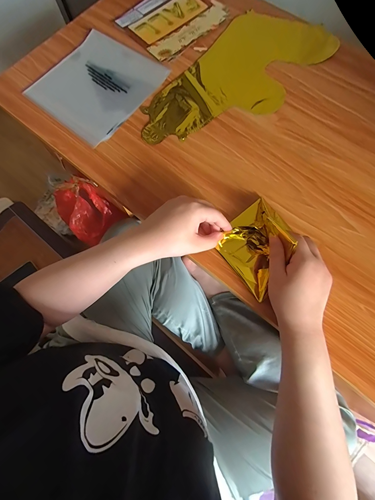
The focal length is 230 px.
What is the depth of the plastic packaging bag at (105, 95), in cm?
45.0
